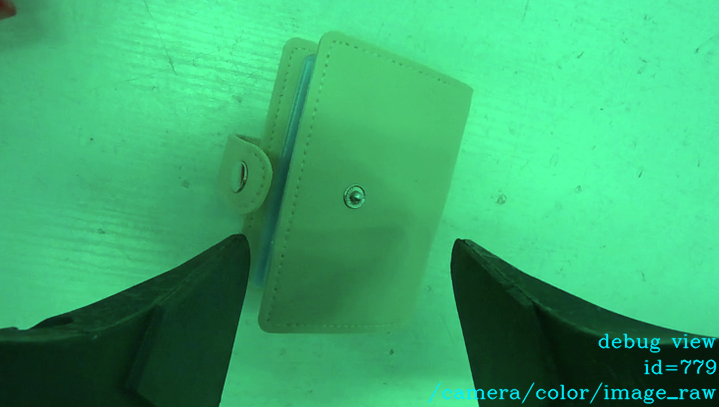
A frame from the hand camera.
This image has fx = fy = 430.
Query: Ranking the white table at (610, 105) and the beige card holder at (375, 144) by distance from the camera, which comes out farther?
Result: The white table
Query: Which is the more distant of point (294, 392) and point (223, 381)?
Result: Point (294, 392)
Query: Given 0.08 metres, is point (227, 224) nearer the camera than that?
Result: No
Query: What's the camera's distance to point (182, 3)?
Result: Around 0.154 metres
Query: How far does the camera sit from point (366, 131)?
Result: Around 0.150 metres
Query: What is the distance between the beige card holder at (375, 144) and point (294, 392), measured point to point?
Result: Around 0.121 metres
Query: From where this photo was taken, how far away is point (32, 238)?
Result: Around 0.157 metres
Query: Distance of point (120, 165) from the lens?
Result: Around 0.160 metres
